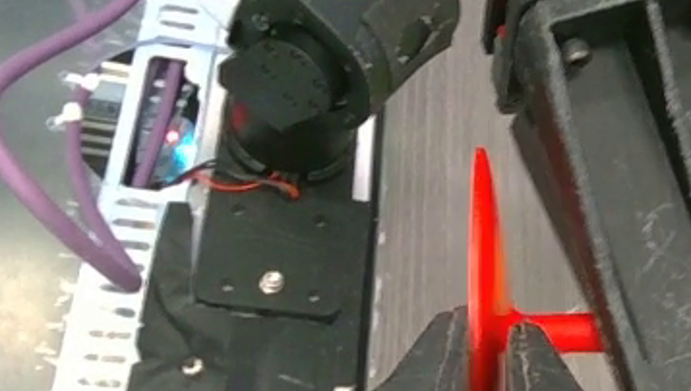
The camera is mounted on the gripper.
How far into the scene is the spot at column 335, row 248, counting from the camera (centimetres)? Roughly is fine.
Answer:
roughly 42 cm
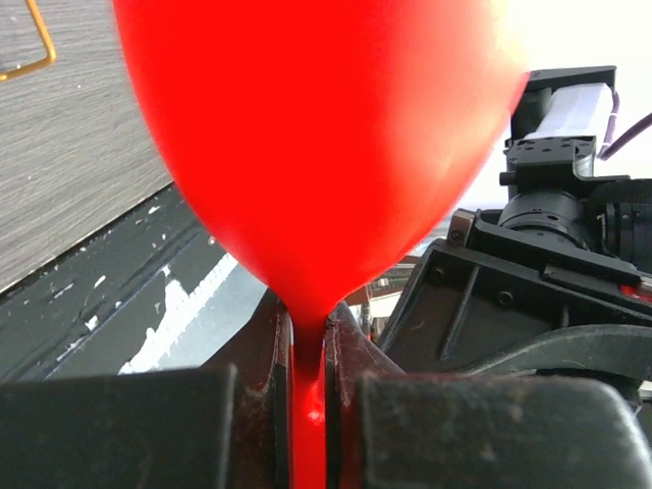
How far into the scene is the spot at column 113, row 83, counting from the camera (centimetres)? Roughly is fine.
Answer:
roughly 39 cm
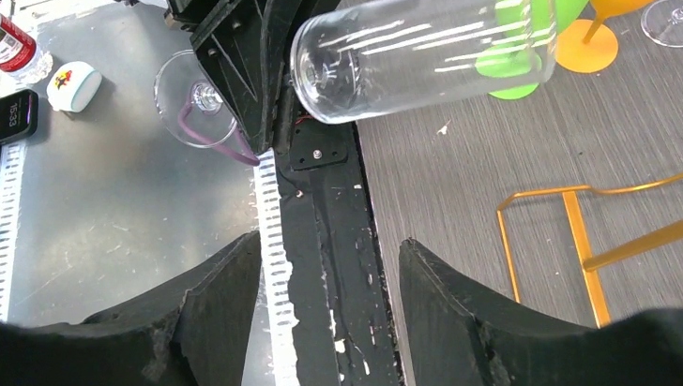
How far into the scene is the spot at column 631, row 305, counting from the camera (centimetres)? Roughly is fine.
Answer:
roughly 39 cm
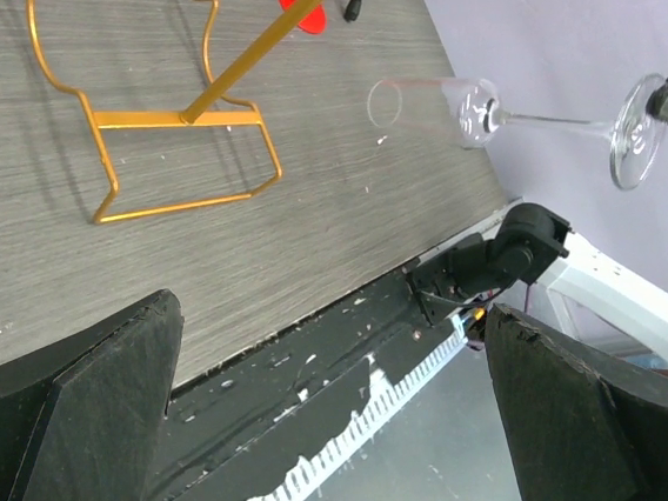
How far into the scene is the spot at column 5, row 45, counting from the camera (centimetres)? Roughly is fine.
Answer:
roughly 36 cm
